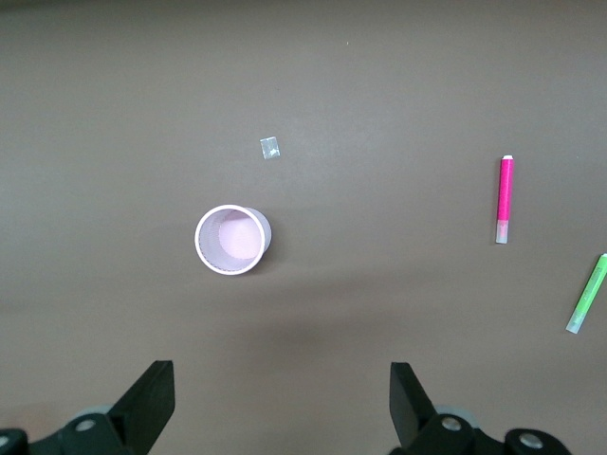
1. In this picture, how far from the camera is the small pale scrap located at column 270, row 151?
544 mm
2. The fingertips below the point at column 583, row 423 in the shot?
no
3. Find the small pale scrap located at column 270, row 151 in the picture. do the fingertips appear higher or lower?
lower
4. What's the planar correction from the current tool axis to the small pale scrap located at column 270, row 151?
43 mm to the left, 147 mm up
